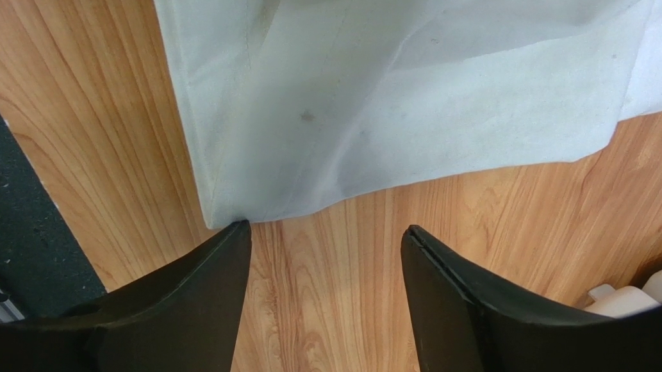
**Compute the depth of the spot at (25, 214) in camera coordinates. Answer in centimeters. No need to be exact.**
Approximately 14 cm.

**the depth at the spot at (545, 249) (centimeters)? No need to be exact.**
Approximately 27 cm.

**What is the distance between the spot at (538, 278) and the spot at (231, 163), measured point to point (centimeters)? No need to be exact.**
Approximately 25 cm.

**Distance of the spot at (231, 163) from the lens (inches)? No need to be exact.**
Approximately 5 in.

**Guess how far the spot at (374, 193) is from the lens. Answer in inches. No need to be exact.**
Approximately 7 in.

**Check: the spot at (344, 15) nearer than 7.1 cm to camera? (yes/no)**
No.

